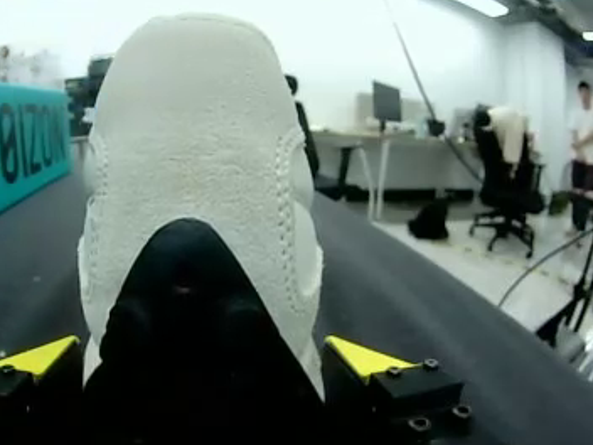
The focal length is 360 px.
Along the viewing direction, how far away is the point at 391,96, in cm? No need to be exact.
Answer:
Maybe 324 cm.
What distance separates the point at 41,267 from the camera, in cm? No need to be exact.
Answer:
Around 20 cm.
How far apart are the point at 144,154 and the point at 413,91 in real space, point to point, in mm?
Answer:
Around 4040 mm, point to point.
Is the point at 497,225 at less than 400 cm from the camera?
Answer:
Yes
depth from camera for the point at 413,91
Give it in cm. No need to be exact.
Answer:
About 362 cm from the camera.
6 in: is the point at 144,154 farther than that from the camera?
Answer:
No
